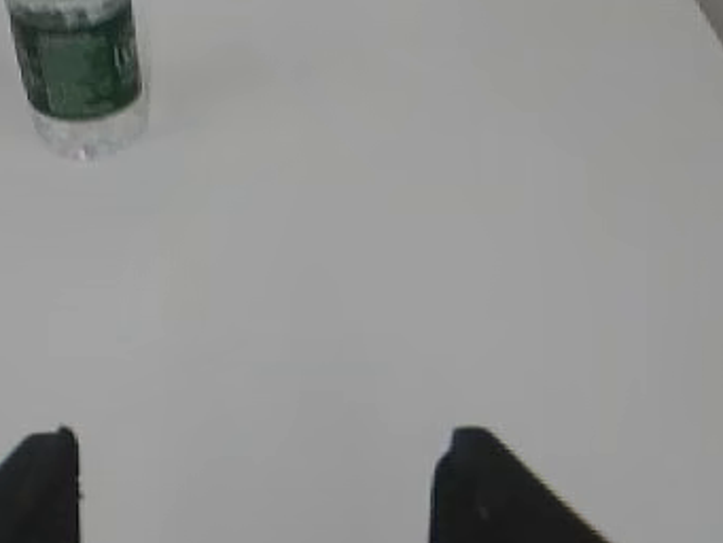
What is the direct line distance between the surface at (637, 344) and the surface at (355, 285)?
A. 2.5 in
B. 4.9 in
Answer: B
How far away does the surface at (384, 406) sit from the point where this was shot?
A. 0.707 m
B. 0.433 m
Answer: B
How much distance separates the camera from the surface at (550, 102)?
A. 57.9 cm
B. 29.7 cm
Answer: A
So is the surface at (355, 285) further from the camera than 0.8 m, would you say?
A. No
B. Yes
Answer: A
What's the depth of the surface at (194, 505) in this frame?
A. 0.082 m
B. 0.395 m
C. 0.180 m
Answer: B
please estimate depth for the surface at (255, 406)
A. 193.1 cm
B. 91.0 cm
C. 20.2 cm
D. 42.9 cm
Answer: D
